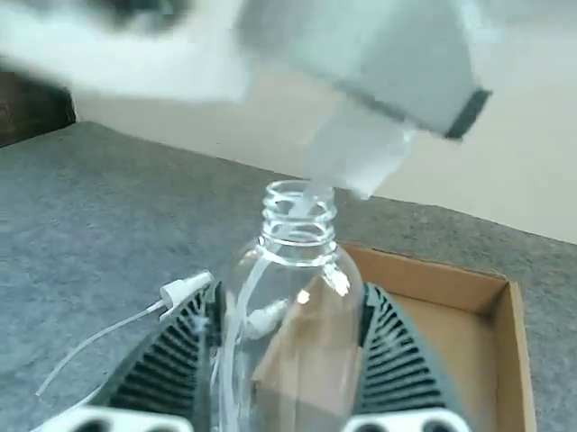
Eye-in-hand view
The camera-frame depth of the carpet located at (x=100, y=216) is 464 mm.
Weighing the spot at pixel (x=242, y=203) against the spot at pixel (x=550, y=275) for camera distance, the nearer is the spot at pixel (x=550, y=275).
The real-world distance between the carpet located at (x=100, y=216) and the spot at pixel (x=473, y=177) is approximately 420 mm.
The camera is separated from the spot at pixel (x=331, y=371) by 113 mm.
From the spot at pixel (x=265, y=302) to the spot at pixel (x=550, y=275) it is 372 mm.
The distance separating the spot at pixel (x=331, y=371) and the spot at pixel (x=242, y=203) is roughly 389 mm.
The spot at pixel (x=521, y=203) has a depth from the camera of 436 mm.
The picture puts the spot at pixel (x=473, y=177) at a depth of 447 mm.
